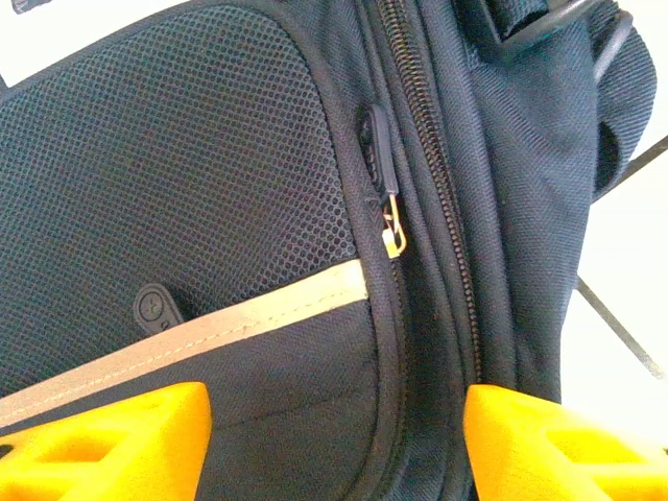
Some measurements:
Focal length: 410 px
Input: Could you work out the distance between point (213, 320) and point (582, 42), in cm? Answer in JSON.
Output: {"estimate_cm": 11.8}
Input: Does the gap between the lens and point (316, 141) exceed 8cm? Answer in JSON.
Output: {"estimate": true}
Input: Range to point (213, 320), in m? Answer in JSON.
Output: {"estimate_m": 0.107}
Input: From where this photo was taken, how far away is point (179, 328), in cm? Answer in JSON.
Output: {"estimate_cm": 11.1}
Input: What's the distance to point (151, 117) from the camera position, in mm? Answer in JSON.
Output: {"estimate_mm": 120}
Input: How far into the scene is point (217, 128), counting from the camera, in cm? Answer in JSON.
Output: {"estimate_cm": 11.3}
